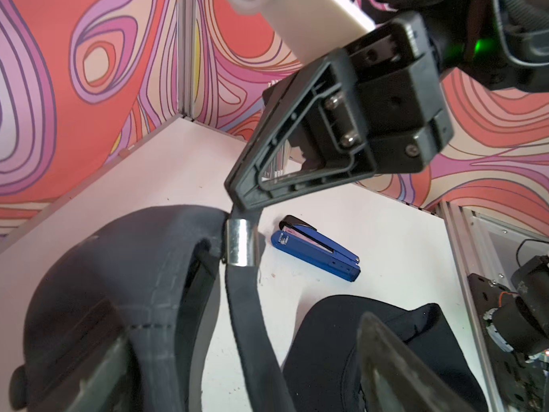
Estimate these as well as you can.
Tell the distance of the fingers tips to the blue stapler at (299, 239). 38.5 cm.
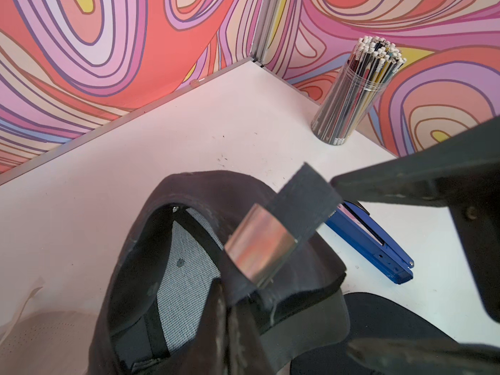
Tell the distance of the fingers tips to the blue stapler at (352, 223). 35.1 cm.
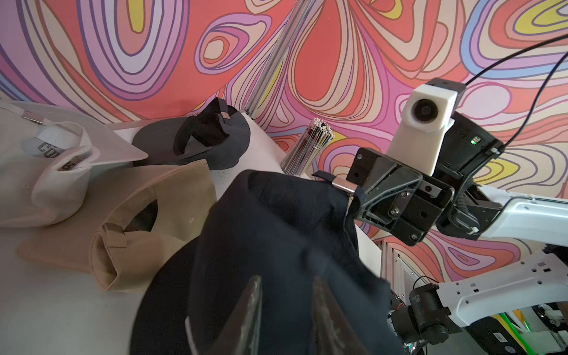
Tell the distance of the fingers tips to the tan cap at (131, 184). 32.8 cm.
